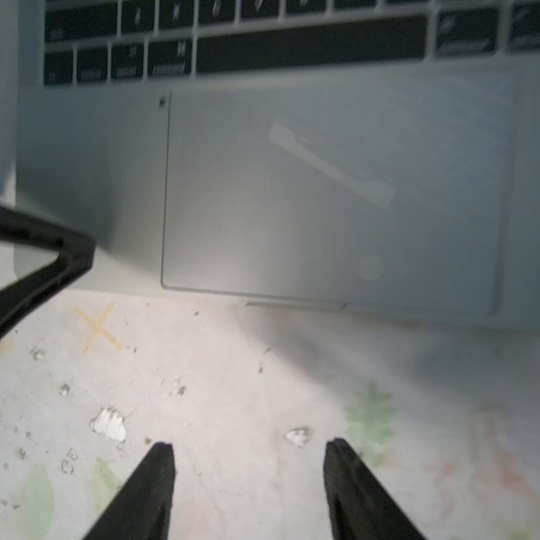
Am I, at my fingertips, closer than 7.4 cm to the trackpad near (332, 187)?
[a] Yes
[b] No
b
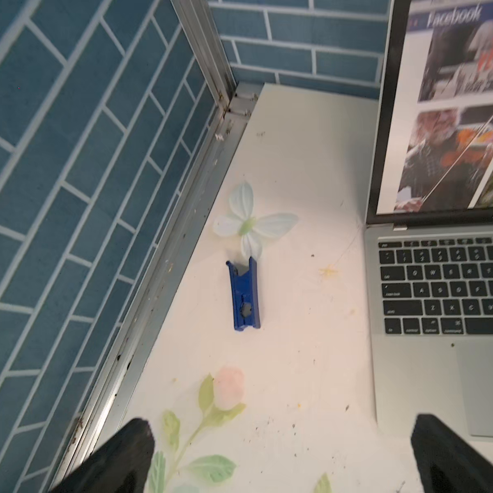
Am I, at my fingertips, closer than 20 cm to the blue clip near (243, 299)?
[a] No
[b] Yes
a
